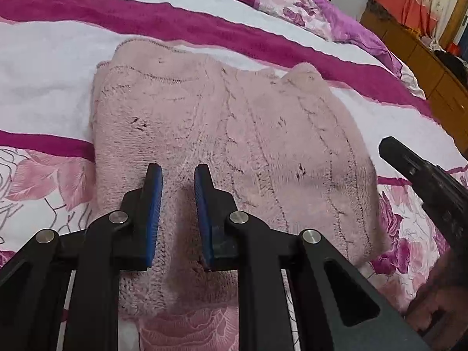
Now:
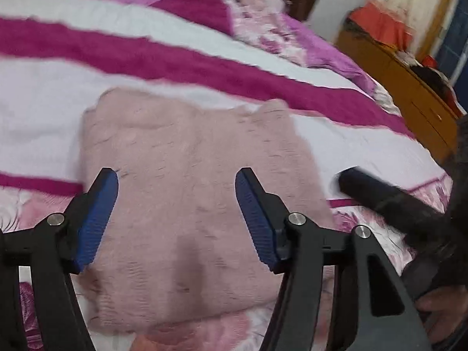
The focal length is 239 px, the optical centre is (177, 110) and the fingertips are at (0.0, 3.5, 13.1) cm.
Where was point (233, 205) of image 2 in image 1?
[266, 169]
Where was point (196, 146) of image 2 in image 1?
[225, 102]
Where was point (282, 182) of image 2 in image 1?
[322, 138]
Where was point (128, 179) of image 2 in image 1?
[145, 135]
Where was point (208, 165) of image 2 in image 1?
[240, 121]
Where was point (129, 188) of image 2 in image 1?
[146, 145]
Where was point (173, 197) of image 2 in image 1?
[200, 154]
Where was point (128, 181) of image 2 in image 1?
[145, 137]
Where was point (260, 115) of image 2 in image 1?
[292, 75]
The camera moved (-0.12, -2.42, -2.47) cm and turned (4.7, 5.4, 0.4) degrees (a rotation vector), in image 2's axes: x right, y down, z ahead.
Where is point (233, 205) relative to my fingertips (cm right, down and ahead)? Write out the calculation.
In image 1: (266, 169)
Lens distortion: too large to triangulate
Estimated depth: about 18.6 cm
Right of the camera: about 4.7 cm
Down from the camera: about 7.9 cm
Offset = (right, down, depth) - fingertips = (4.7, 7.9, 18.6) - (0.0, 3.5, 13.1) = (4.7, 4.4, 5.5) cm
Between the fingers? no
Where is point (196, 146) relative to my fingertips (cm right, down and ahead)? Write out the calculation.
In image 1: (225, 102)
Lens distortion: small
With the camera's turn undone = (225, 102) rotated by (-4.7, -5.4, -0.4) degrees = (202, 121)
Disparity in y = 121 - 146 = -25 px
Pixels from centre = 121 - 110 = 11 px
Depth = (focal length * move down - pixels from centre * move ahead) / disparity = (239 * (-2.42) - 11 * (-2.47)) / (-25) = (-578.38 - (-27.17)) / (-25) = -551.21 / (-25) = 22.0 cm
Right of the camera = (x - centre x) * depth / focal length = (196 - 177) * 22.0 / 239 = 1.7 cm
Down from the camera = (y - centre y) * depth / focal length = (146 - 110) * 22.0 / 239 = 3.3 cm
Offset = (right, down, depth) - fingertips = (1.7, 3.3, 22.0) - (0.0, 3.5, 13.1) = (1.7, -0.2, 8.9) cm
Between the fingers? no
